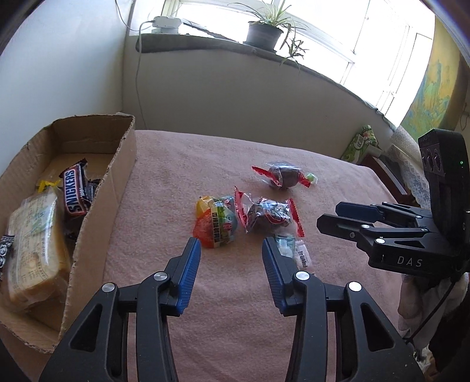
To get the cardboard box at (x=105, y=140) over to the colourful jelly packet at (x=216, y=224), would it have to go right or left in the image?
right
Is the width of the colourful jelly packet larger than 0.02 m? Write 1 for yes and 0 for no.
1
Toward the colourful jelly packet, does the cardboard box at (x=105, y=140) need to move up or down in the image?
down
